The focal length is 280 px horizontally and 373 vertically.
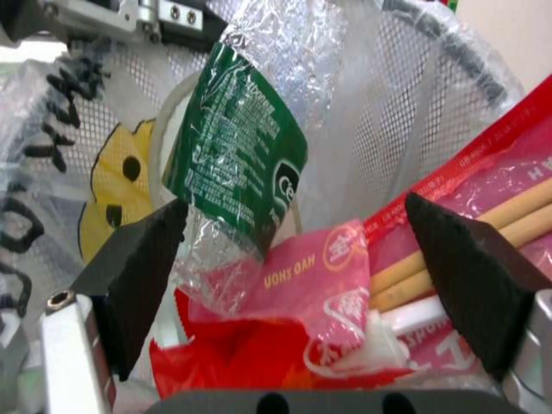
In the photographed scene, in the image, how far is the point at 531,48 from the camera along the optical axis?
78.9cm

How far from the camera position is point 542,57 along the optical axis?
2.522 ft

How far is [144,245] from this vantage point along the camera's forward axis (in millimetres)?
88

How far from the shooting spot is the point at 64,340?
6.2 centimetres

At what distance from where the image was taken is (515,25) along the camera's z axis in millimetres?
820

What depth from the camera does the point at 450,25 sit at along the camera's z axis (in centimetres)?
15.5

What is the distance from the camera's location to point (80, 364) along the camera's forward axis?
0.058 m

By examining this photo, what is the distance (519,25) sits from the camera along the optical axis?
0.811m

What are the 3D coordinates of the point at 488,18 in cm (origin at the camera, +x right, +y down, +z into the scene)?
(68.1, -45.5, 88.0)

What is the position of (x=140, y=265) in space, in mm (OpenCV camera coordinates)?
(-41, 13, 84)

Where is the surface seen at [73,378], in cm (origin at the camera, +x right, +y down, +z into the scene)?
(-4.1, 2.6, 5.6)

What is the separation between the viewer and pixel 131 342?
0.262 ft
